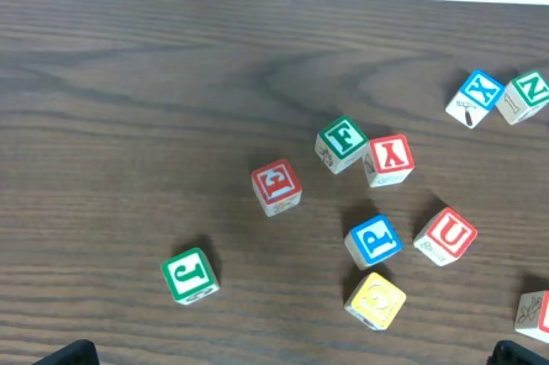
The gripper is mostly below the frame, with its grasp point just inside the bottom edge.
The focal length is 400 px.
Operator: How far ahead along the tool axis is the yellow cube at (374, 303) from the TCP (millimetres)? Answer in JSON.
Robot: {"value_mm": 158}
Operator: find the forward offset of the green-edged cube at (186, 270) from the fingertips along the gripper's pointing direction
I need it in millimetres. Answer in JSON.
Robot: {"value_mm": 169}
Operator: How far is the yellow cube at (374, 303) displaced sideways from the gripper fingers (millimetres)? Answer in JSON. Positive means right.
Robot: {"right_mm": 60}
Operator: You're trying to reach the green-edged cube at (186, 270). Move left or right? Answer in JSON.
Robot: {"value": "left"}
